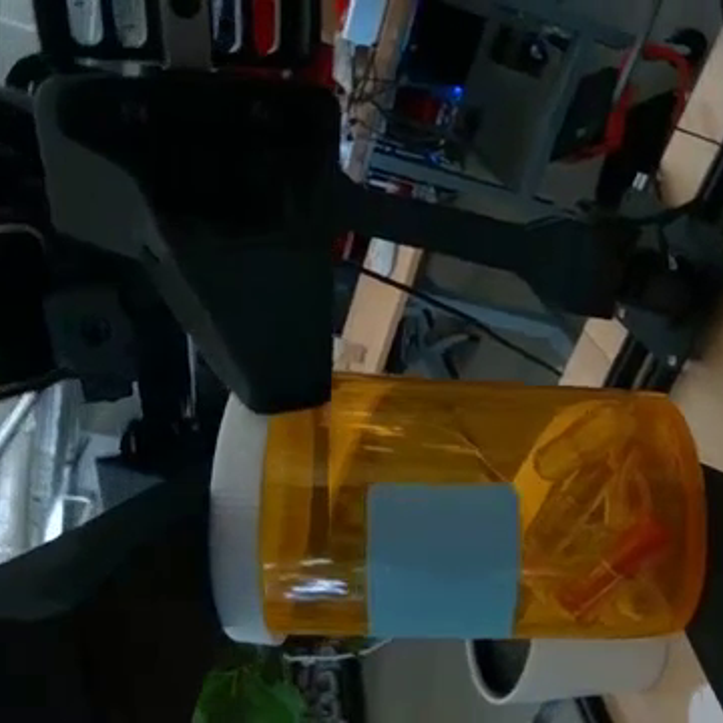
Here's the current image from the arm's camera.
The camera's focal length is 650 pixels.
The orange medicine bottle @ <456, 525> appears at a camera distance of 9 cm.
